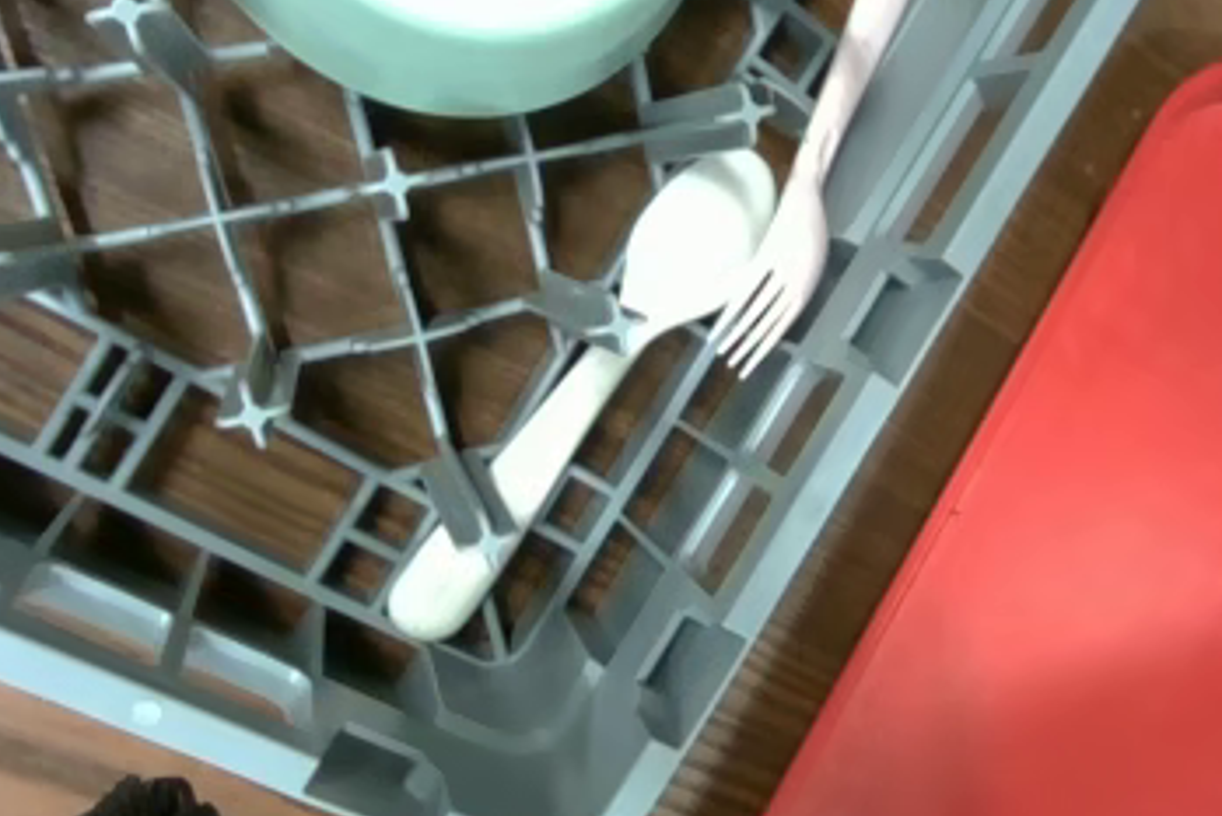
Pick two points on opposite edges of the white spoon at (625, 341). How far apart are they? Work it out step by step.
Physical size ~ 15.8 cm
Edge pixels: (425, 640), (751, 154)
Apparent size = sqrt((751 - 425)**2 + (640 - 154)**2) = 585 px
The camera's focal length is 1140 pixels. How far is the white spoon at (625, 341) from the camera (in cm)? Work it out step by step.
Depth = focal length * physical size / apparent size = 1140 * 15.8 / 585 = 30.8 cm
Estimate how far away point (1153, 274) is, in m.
0.40
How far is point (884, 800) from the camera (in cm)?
39.8
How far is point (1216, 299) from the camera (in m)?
0.41
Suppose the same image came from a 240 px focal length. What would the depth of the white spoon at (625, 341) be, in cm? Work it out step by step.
Depth = focal length * physical size / apparent size = 240 * 15.8 / 585 = 6.5 cm
